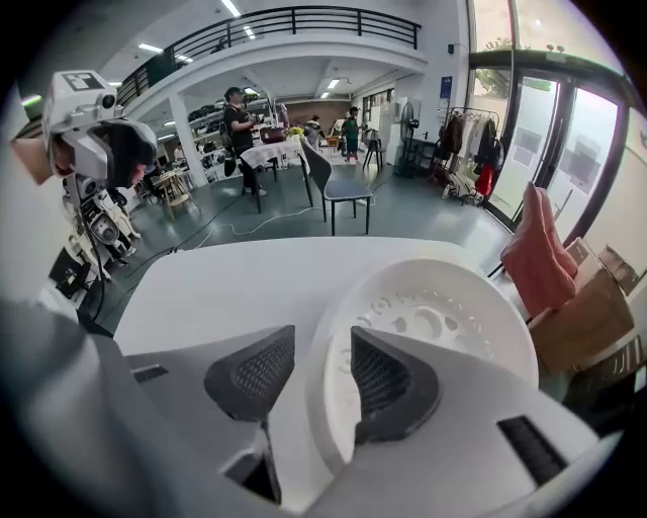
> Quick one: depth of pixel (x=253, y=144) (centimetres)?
184.4 centimetres.
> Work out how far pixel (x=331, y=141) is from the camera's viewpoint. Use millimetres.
4547 millimetres.
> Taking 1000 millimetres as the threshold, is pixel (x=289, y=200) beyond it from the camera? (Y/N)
Y.
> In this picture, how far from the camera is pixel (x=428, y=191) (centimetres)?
220.4 centimetres.
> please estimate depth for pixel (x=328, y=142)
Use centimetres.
458.8 centimetres.
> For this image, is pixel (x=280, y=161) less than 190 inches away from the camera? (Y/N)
Y.
